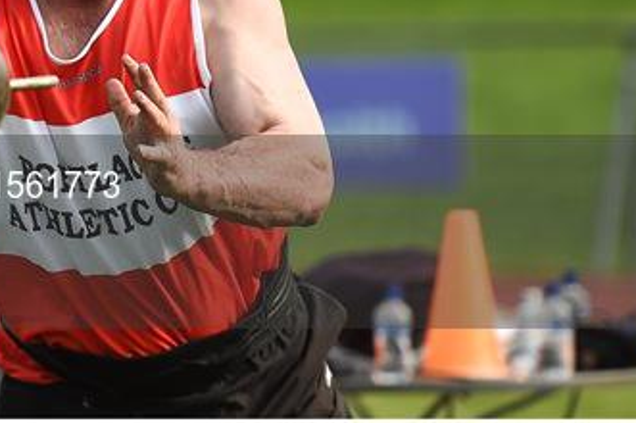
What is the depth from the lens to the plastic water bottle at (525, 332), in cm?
1363.3
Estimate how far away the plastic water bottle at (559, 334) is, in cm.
1346.9
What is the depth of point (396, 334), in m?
13.523
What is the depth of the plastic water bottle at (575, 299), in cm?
1454.7
